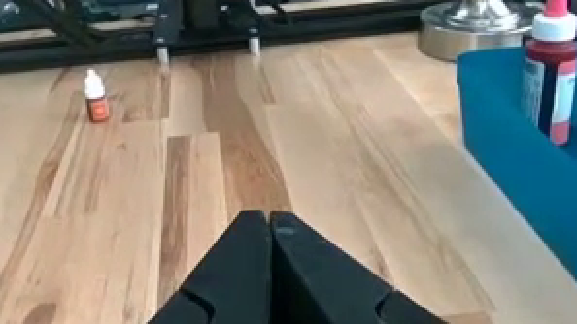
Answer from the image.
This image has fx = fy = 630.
1. How far is the surface at (185, 53) from where the picture was taken? Reply in plain English.
In this image, the depth of the surface at (185, 53) is roughly 73.5cm.
2. Check whether the surface at (234, 297) lies at a greater depth than the surface at (80, 101). Write 1 for yes and 0 for no.
0
3. depth of the surface at (323, 103)
Reply in plain English.
Seen from the camera, the surface at (323, 103) lies at a depth of 58.5cm.
4. Tell me how far into the scene the surface at (572, 198) sits, measured from the camera. Reply in plain English.
The picture puts the surface at (572, 198) at a depth of 34.4cm.
5. Depth reading at the surface at (356, 24)? Reply in plain English.
The camera is separated from the surface at (356, 24) by 76.7cm.
6. Depth to the surface at (305, 88), please. Reply in plain English.
From the viewpoint of this photo, the surface at (305, 88) is 62.1cm away.
